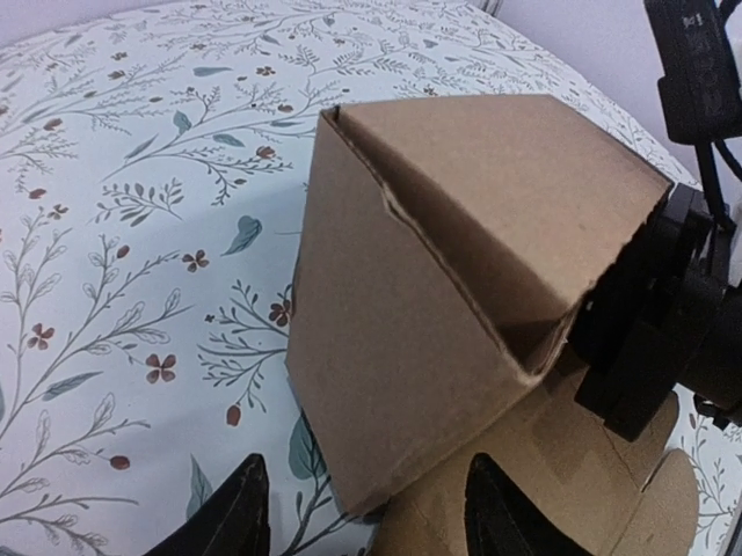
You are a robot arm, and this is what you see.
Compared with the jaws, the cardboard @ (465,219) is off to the right.
